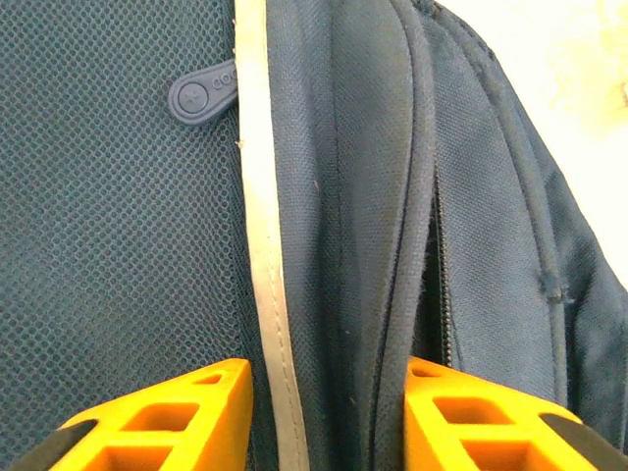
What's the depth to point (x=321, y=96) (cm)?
11.0 centimetres

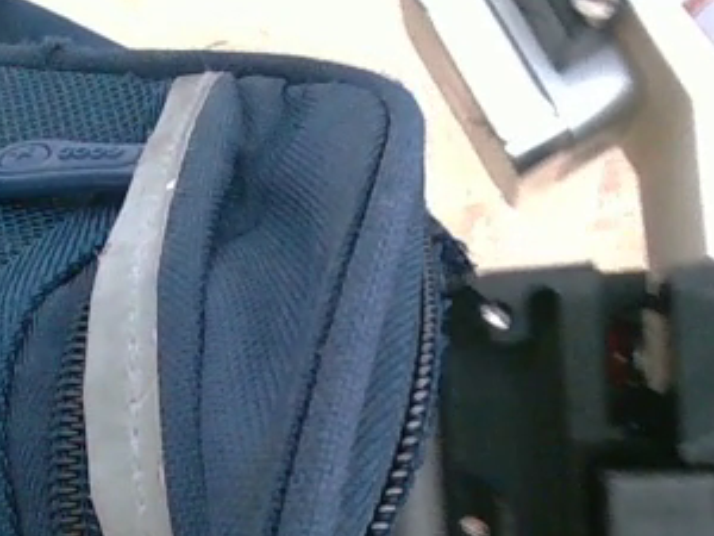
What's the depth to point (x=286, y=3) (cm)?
42.9 centimetres

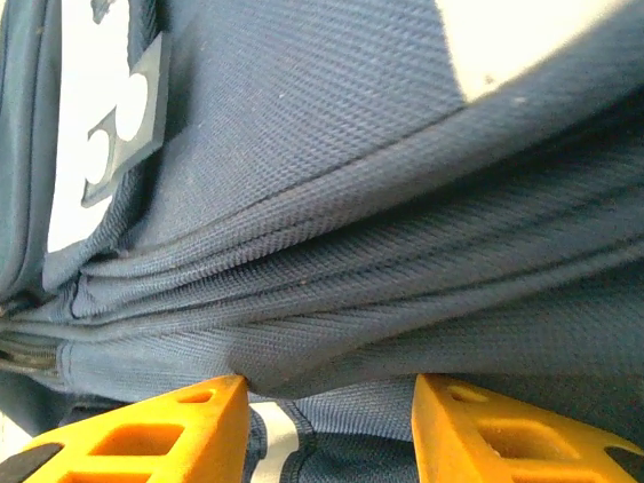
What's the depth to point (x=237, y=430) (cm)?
8.5 centimetres

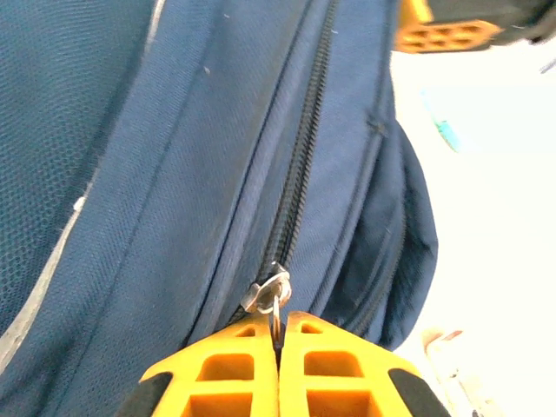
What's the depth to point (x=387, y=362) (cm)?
6.5 centimetres

